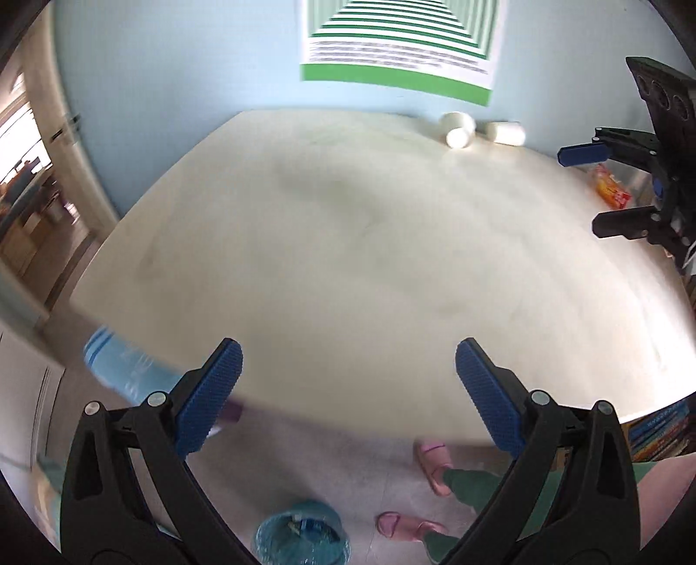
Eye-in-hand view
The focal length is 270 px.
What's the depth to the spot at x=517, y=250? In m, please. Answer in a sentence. The spot at x=517, y=250 appears at a camera distance of 0.269 metres.
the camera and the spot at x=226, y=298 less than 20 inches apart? yes
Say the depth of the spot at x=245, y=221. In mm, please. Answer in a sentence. The spot at x=245, y=221 sits 294 millimetres from the camera.
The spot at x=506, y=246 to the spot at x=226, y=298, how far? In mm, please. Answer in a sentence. The actual distance between the spot at x=506, y=246 and the spot at x=226, y=298 is close to 306 millimetres.
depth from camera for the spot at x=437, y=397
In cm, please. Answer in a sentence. Seen from the camera, the spot at x=437, y=397 lies at a depth of 18.3 centimetres.
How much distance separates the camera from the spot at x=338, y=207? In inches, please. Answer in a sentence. From the lens, the spot at x=338, y=207 is about 12.0 inches away.
